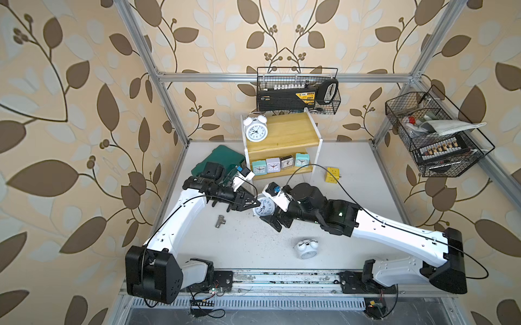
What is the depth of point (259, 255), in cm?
82.5
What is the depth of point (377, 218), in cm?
47.5
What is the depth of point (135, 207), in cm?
82.5
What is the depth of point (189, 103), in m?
1.061
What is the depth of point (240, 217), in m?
0.924
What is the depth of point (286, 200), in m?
0.580
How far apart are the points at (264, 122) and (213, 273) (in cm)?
55.9
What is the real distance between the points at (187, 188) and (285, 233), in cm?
50.6
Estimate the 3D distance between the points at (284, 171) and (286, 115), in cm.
24.8
